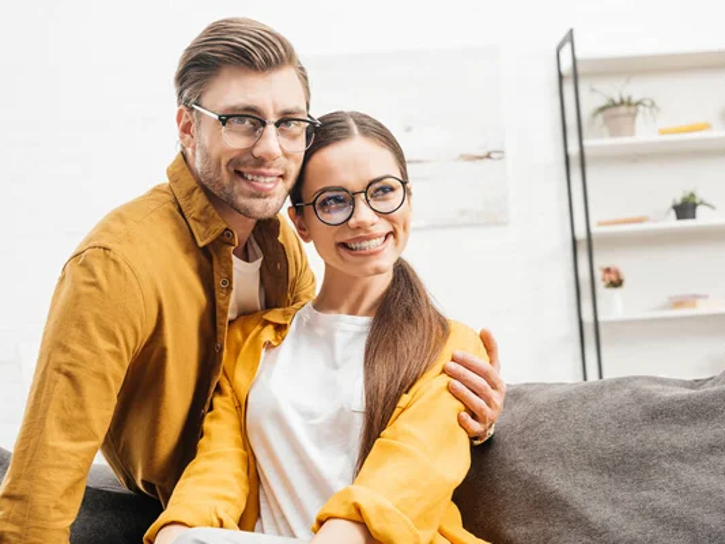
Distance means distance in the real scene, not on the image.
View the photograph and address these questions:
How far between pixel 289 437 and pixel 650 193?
2972 millimetres

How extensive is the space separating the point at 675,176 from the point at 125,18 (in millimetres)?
2774

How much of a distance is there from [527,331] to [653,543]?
2619 mm

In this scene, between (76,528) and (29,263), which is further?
(29,263)

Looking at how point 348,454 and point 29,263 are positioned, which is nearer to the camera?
point 348,454

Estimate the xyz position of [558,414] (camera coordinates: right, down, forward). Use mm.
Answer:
(343, 249, 1359)

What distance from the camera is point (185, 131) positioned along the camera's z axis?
158 centimetres

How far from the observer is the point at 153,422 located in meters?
1.45

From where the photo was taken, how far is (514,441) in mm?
1380

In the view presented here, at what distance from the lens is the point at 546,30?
3.79m

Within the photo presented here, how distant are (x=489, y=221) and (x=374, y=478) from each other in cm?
270

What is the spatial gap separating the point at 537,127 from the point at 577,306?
89 centimetres

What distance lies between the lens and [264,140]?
1.45 m

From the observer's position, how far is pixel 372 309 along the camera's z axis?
4.99 ft

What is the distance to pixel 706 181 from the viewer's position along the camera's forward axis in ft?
12.5

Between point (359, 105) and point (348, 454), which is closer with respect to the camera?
point (348, 454)

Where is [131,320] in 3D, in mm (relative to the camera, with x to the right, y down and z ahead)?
(-392, 82, 1314)

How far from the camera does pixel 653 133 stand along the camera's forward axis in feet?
12.3

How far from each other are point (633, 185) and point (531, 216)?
21.0 inches

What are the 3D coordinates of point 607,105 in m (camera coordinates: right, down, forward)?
(1.15, -0.78, 3.65)

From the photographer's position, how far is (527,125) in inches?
149
